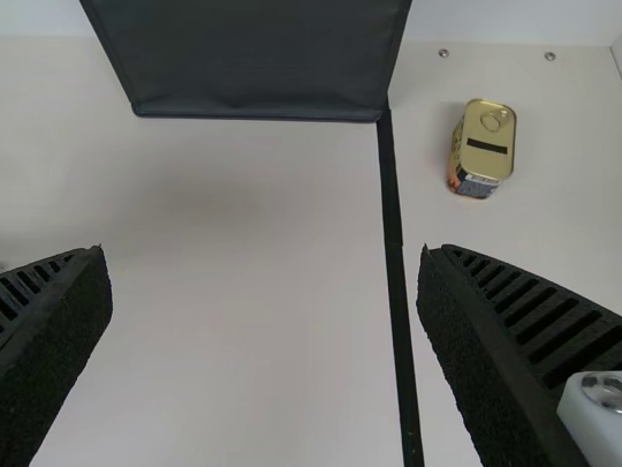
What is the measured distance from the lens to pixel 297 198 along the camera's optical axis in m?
0.49

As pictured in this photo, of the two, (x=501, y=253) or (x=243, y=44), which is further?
(x=501, y=253)

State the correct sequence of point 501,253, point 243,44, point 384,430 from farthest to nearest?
point 501,253
point 243,44
point 384,430

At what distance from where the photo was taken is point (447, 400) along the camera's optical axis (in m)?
0.42

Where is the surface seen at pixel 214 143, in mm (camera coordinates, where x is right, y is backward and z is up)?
(-111, -518, 104)

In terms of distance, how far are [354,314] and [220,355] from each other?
134mm

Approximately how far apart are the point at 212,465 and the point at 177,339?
114 millimetres

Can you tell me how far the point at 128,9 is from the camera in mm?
398

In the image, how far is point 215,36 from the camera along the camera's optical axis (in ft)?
1.41

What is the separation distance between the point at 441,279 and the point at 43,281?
0.278 ft

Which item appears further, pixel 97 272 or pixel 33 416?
pixel 97 272

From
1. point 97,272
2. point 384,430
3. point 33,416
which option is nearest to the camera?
point 33,416

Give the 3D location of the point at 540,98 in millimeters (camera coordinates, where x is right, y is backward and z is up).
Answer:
(288, -571, 169)

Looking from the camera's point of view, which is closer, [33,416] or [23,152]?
[33,416]

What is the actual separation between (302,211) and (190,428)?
23.7 cm

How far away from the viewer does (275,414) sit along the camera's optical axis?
40.3cm

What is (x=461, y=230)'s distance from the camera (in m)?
0.49

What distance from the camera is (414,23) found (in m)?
0.58

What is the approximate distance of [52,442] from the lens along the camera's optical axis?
0.38 meters

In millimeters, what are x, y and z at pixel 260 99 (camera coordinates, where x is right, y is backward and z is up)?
(-57, -512, 152)

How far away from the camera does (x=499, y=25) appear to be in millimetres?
583

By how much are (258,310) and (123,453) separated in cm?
16.9

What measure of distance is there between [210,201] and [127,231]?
0.09 metres
